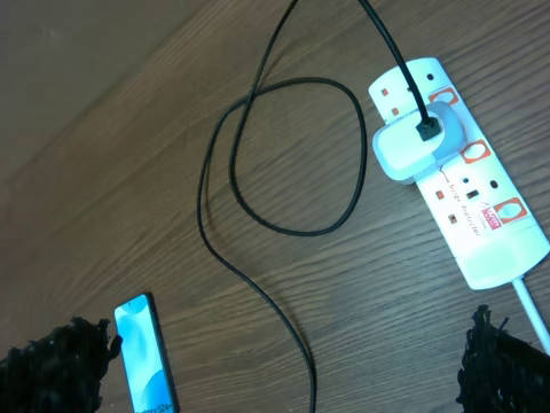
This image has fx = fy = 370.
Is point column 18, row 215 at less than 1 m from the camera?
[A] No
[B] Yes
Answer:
B
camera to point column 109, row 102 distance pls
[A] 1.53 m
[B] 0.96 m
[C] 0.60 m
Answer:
C
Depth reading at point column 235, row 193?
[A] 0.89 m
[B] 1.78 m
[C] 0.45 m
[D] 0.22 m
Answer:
C
